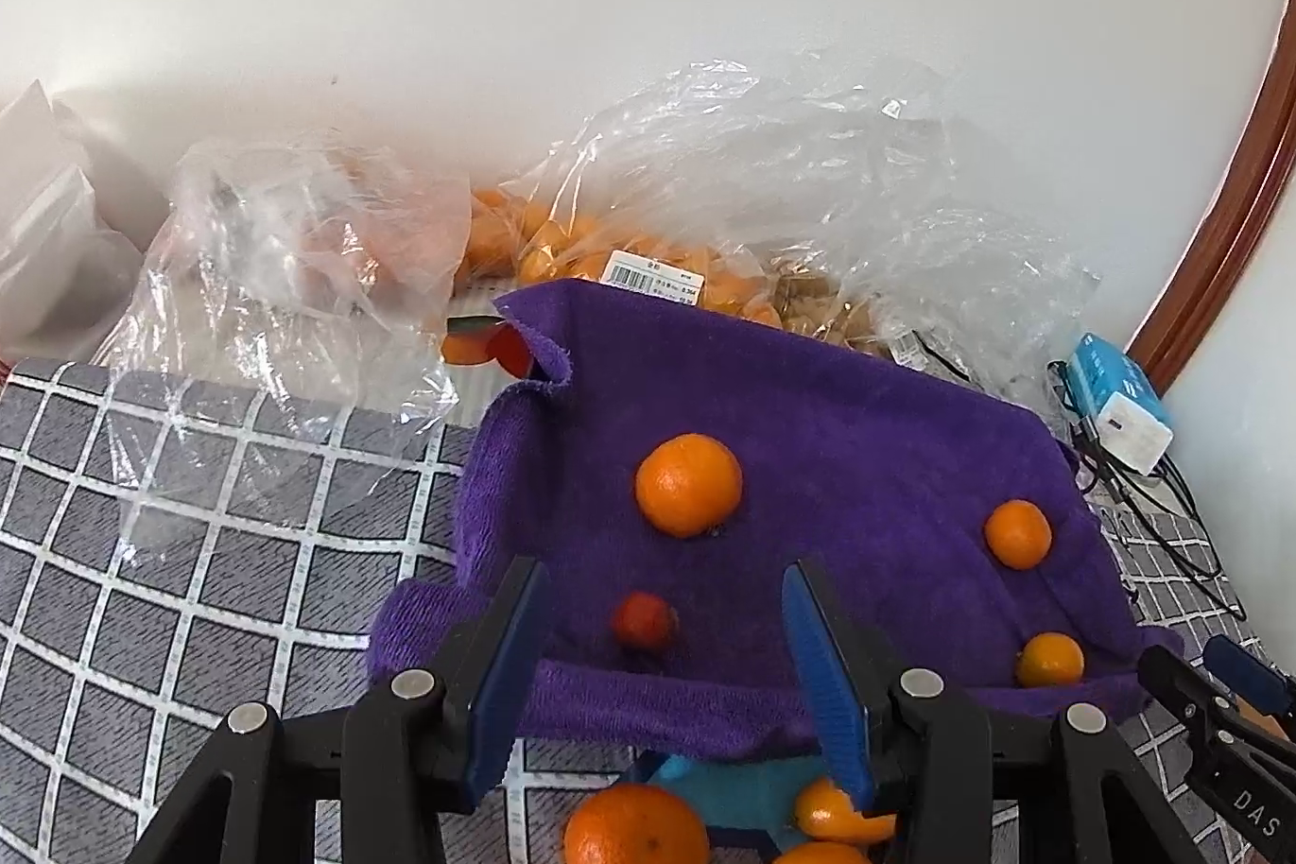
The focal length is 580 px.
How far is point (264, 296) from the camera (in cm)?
21.2
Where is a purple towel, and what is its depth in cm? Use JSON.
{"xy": [866, 430], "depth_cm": 32.5}
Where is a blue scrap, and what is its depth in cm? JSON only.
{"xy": [733, 784], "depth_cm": 17.0}
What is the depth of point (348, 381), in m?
0.223
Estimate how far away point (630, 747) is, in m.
0.171
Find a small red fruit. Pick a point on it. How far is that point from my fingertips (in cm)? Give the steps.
Where the fingertips would meet: at (665, 576), depth ≈ 13.1 cm
Small red fruit: at (643, 622), depth ≈ 18.2 cm
Forward = object depth - fingertip depth = 18.2 - 13.1 = 5.1 cm
Right of the fingertips ≈ -0.7 cm
Down from the fingertips ≈ 3.0 cm
Straight-line distance = √(forward² + right² + down²) = √(5.1² + (-0.7)² + 3.0²) = 6.0 cm
